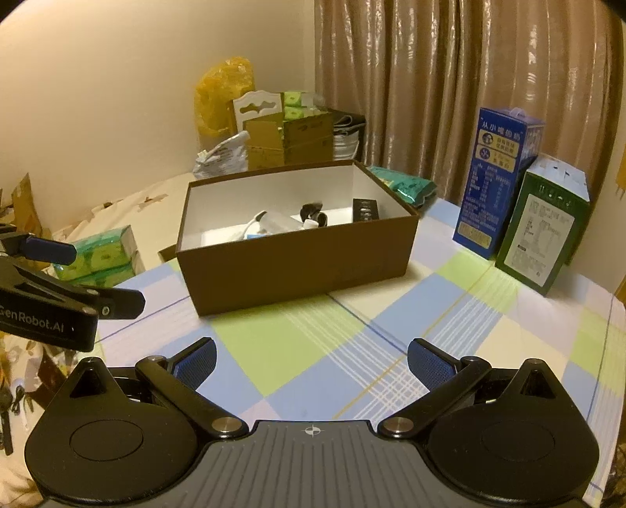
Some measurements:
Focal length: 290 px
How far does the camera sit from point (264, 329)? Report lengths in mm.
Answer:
Point (264, 329) sits about 392 mm away.
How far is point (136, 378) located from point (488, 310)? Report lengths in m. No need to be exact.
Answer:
roughly 0.47 m
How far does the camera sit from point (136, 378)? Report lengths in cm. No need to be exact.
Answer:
It's about 7 cm away.
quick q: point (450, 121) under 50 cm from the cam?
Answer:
No
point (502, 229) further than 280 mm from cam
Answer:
Yes
